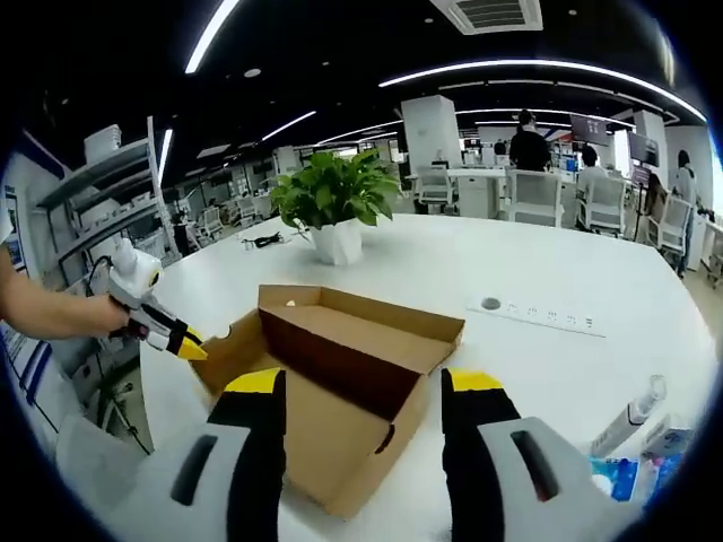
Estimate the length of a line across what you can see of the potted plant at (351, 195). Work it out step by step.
Real span: about 26.4 cm
Opposite edges: (307, 226), (385, 173)
Span in pixels = sqrt((385 - 307)^2 + (226 - 173)^2) = 94 px
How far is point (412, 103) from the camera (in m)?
4.501
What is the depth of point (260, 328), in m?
0.368
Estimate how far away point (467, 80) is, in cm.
335.6
